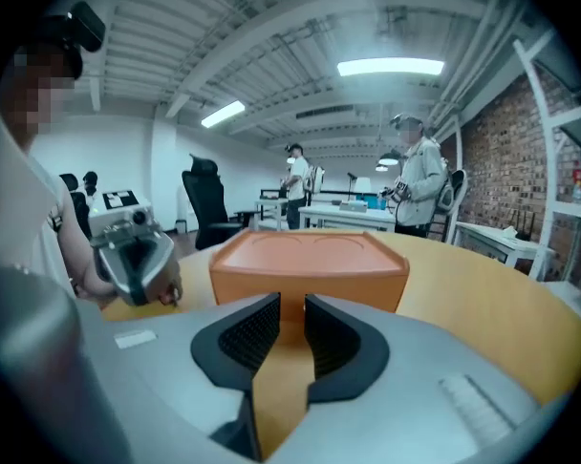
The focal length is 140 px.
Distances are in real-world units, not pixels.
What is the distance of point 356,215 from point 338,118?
3136 millimetres

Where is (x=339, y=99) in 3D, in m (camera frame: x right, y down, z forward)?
(0.899, -2.465, 1.998)

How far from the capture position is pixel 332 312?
0.245 feet

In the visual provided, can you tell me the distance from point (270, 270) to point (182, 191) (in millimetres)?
4211

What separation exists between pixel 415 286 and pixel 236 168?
15.536 ft

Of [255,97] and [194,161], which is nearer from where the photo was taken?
[194,161]

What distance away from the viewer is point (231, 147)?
149.23 inches

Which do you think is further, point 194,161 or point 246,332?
point 194,161

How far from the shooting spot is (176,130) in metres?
2.551

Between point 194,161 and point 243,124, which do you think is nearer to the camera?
point 194,161

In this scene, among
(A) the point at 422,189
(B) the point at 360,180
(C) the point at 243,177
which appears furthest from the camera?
(C) the point at 243,177

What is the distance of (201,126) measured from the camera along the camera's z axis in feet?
9.807

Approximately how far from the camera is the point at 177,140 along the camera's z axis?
266.0cm

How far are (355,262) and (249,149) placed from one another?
5084 mm

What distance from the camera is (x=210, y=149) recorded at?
11.071 ft

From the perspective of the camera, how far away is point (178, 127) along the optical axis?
100.87 inches

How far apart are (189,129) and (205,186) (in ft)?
10.900

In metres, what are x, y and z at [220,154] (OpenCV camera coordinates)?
(-2.037, -2.215, 3.603)

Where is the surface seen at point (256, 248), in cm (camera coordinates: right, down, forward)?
(-5.2, 2.6, 21.7)

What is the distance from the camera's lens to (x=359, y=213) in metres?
1.146

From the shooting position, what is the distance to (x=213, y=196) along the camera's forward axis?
127.3 cm

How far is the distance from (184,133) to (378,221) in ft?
14.775

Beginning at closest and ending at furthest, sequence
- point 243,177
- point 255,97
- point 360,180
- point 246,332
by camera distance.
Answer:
point 246,332
point 360,180
point 255,97
point 243,177
